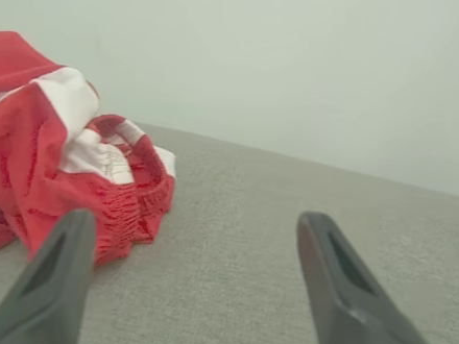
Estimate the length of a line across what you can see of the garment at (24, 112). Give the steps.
Real size ~ 12.2 cm
Opposite edges: (17, 237), (29, 44)
Size in pixels = sqrt((29 - 17)**2 + (237 - 44)**2) = 193 px
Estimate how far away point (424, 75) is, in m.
0.605
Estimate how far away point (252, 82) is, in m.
0.656
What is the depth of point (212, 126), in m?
0.693
